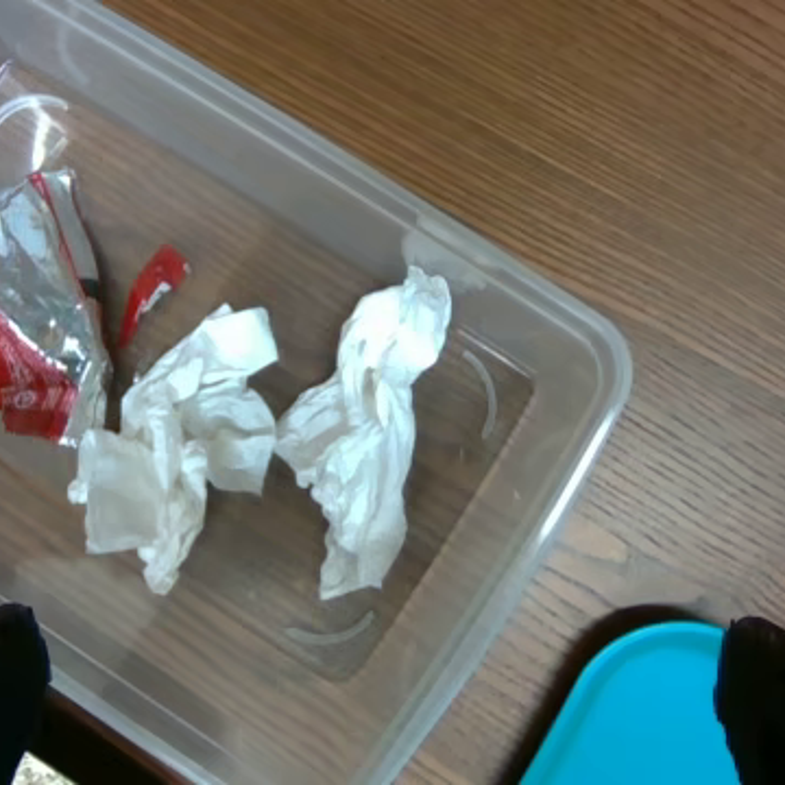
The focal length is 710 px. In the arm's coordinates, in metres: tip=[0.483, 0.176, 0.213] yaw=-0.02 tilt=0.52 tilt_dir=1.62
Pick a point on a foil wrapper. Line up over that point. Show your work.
Foil wrapper: pixel (1, 254)
Going straight down, the gripper lands at: (400, 511)
Gap right in the picture ≈ -0.177 m
Gap up in the picture ≈ 0.108 m
Picture right, in the arm's axes = (cos(yaw), sin(yaw)) = (cos(-0.02), sin(-0.02)) = (1.000, -0.020)
Picture up, in the arm's axes = (-sin(yaw), cos(yaw)) = (0.020, 1.000)
Move = gap right * picture right + gap up * picture up = -0.177 * (1.000, -0.020) + 0.108 * (0.020, 1.000) = (-0.175, 0.112) m
Target = tip + move = (0.483, 0.176) + (-0.175, 0.112) = (0.308, 0.288) m
Length of the move = sqrt((-0.175)^2 + 0.112^2) = 0.208 m
Lined up before the move (within 0.02 m)? 0.208 >= 0.02, so no
